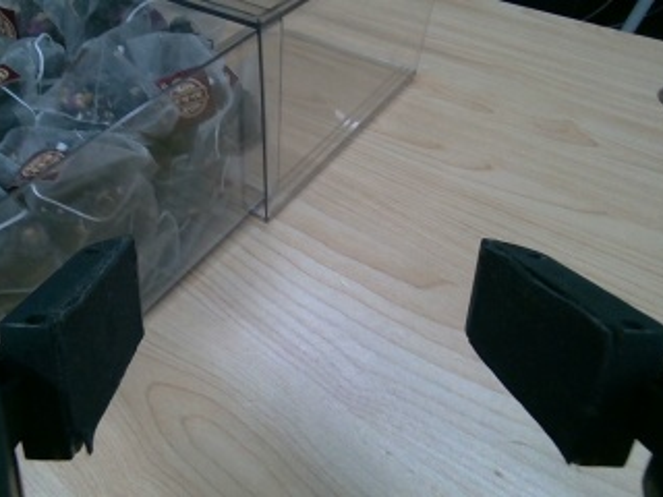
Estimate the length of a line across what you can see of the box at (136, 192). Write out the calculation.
Real span ≈ 11.4 cm
Endpoints: (121, 36), (148, 308)
Span in the image = sqrt((148 - 121)^2 + (308 - 36)^2) = 273 px
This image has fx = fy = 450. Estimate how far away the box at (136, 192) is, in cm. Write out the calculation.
Depth = focal length * real span / span in the image = 450 * 11.4 / 273 = 18.8 cm
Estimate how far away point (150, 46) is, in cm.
16.9
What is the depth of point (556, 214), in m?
0.249
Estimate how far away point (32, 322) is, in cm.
6.5
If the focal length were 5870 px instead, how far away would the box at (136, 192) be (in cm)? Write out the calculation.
Depth = focal length * real span / span in the image = 5870 * 11.4 / 273 = 245.1 cm
